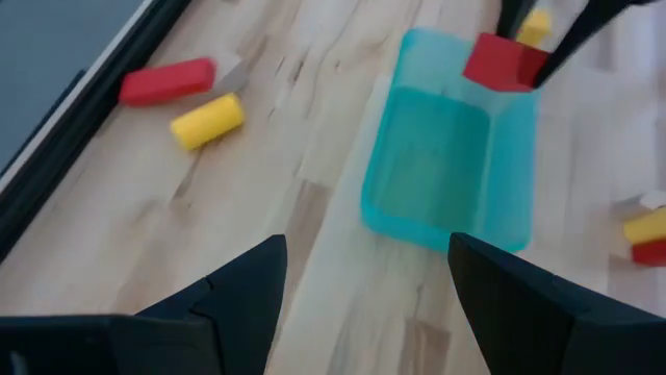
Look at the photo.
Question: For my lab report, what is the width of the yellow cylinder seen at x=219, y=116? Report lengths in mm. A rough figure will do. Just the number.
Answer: 29

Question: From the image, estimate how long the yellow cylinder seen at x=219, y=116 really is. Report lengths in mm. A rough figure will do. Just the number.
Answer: 63

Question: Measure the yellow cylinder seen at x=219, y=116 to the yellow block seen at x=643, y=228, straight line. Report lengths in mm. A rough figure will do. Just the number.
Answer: 399

